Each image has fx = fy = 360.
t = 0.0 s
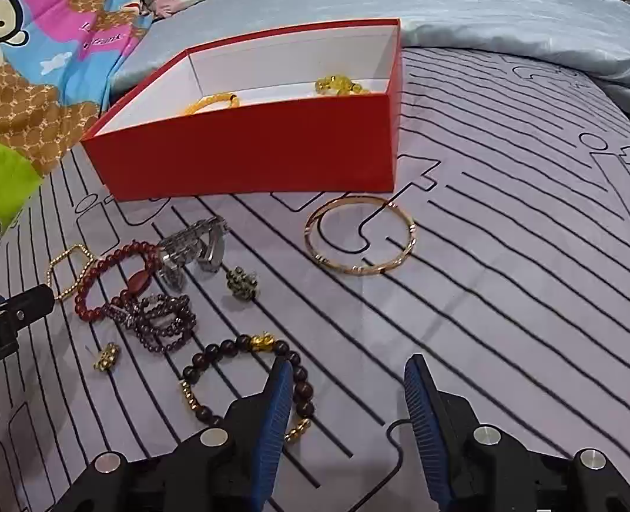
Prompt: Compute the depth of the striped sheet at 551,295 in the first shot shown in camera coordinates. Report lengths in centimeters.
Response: 15.2 centimeters

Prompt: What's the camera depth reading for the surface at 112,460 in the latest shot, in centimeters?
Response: 6.4 centimeters

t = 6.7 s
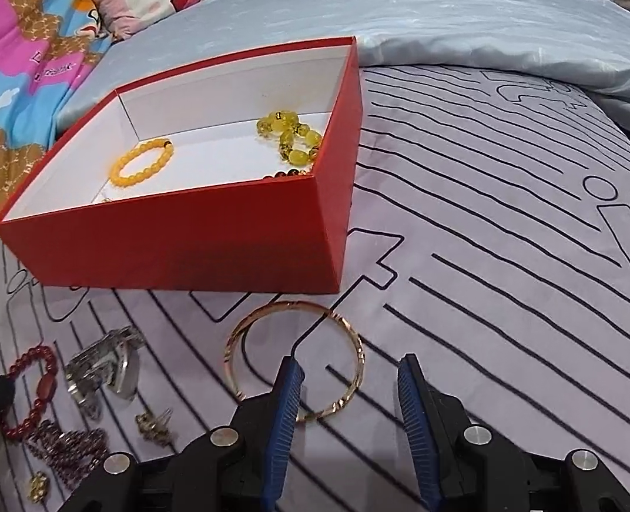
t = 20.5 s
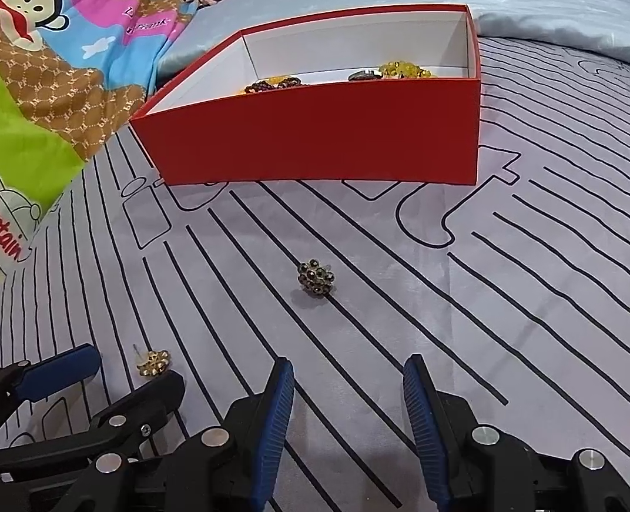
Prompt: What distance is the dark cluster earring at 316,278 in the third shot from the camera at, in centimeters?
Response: 16.6 centimeters

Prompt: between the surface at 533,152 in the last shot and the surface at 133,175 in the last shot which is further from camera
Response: The surface at 133,175 in the last shot

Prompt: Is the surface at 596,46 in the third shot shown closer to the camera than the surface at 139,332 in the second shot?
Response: No

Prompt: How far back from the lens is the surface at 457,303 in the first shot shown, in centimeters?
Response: 16.3 centimeters

